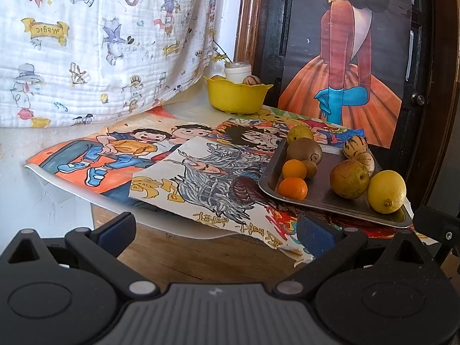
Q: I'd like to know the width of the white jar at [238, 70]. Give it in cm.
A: 7.8 cm.
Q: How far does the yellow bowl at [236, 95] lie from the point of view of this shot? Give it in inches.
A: 27.3 in.
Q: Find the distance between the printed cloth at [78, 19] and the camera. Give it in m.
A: 0.260 m.
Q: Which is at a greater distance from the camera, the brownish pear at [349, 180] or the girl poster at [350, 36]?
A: The girl poster.
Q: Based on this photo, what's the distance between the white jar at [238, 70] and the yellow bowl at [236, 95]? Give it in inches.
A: 3.0 in.
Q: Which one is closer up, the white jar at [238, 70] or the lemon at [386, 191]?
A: The lemon.
